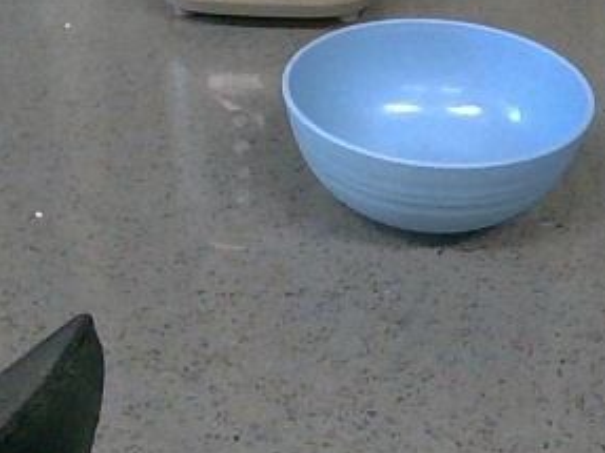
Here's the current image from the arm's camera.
Q1. Give me the range from the camera to the blue bowl @ 435,123. Report lengths in mm. Just the number.
A1. 416

Q2. Measure how far the blue bowl @ 435,123 and point 589,192 are from each other. Report lengths in mm. Just the number.
A2. 82

Q3. Please report the distance between the lens and point 595,449. Report lengths in mm. Just the number.
A3. 267

Q4. Who's farther from the camera here, point 36,114 or point 589,192?
A4. point 36,114

